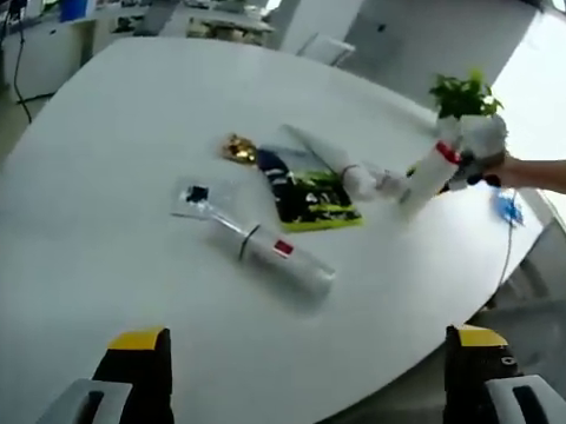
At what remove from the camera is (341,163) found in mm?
354

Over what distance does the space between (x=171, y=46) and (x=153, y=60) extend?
0.21 metres

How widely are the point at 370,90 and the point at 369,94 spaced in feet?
0.41

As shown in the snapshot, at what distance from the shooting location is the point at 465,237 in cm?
39.8

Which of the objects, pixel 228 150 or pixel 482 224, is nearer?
pixel 228 150

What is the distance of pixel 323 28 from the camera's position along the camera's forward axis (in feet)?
7.21

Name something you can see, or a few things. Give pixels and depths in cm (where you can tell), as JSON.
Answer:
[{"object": "round white table", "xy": [110, 146], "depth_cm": 26.3}, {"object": "red label", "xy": [283, 249], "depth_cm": 21.0}, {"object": "dark blue tube", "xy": [275, 166], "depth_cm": 32.7}, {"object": "clear sachet", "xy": [197, 196]}, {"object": "potted plant", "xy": [464, 93], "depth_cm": 75.6}]

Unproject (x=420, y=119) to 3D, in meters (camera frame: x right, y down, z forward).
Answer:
(0.646, -0.452, 1.005)

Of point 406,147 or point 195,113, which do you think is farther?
point 406,147

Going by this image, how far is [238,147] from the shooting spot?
331mm

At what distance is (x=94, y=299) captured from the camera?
0.486 ft

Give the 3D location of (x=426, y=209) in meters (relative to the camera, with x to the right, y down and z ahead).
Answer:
(0.263, -0.008, 0.407)

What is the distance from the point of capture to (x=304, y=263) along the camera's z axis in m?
0.21

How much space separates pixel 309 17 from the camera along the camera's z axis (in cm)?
203.9

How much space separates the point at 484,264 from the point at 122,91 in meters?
0.78

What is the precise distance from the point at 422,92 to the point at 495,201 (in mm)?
2105

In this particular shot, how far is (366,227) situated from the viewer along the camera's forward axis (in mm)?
310

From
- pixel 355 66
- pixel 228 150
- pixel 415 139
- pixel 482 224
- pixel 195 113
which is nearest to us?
pixel 228 150
